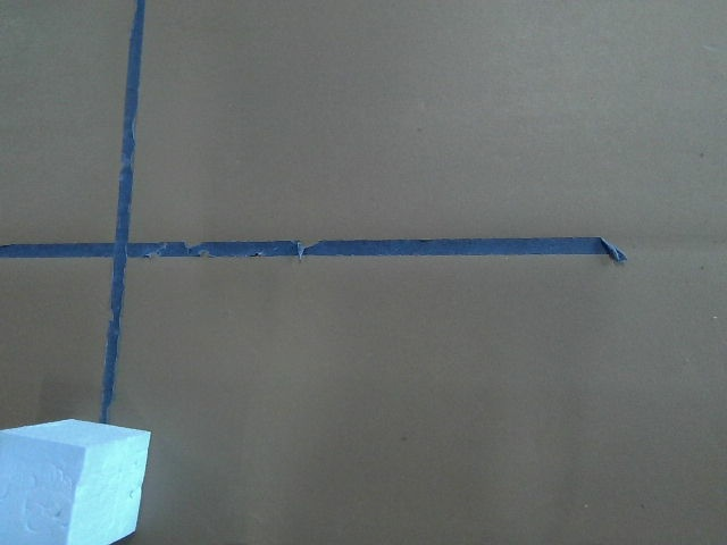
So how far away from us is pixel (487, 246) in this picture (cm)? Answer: 31.4 cm.
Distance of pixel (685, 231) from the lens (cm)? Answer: 29.6 cm.
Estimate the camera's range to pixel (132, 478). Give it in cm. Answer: 32.0 cm.
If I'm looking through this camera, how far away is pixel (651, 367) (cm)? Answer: 29.0 cm.
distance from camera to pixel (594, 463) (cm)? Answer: 28.9 cm.
